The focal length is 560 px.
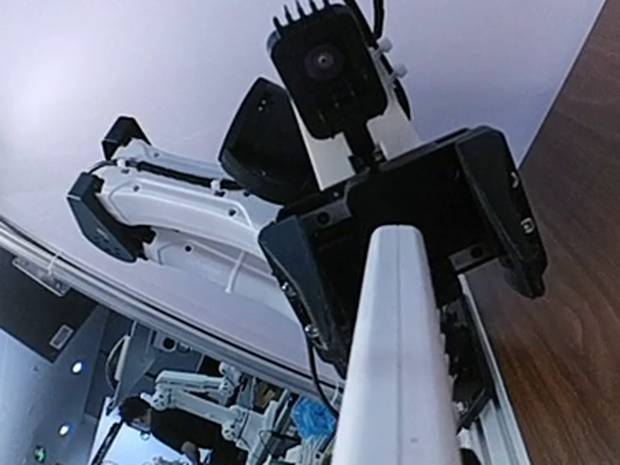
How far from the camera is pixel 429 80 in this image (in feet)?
2.208

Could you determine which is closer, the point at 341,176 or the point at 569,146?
the point at 341,176

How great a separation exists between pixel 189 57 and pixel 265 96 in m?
0.445

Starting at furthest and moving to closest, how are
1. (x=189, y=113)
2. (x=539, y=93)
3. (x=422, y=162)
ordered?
(x=189, y=113)
(x=539, y=93)
(x=422, y=162)

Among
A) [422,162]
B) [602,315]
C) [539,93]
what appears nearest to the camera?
[422,162]

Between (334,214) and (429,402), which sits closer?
(429,402)

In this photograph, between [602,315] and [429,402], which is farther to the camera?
[602,315]

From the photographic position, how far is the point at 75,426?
422.7 centimetres

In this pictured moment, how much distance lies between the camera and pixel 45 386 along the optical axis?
13.656ft

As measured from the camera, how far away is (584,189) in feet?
1.521

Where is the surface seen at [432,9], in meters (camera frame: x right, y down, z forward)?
(0.147, -0.275, 0.643)

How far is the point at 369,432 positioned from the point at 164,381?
1.492 meters

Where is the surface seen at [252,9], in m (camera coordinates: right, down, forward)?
(-0.079, -0.280, 0.673)

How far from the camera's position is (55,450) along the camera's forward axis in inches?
163.86

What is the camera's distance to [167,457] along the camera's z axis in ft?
12.292

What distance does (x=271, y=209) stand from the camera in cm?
39.0

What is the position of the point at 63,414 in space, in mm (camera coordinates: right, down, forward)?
(-2056, 1514, 4213)

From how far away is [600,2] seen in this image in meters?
0.607

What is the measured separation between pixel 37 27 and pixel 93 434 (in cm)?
425.2

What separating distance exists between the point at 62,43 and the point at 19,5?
0.100m

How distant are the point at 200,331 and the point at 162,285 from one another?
3.52 inches

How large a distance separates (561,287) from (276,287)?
25.4 centimetres

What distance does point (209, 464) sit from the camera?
360.7cm
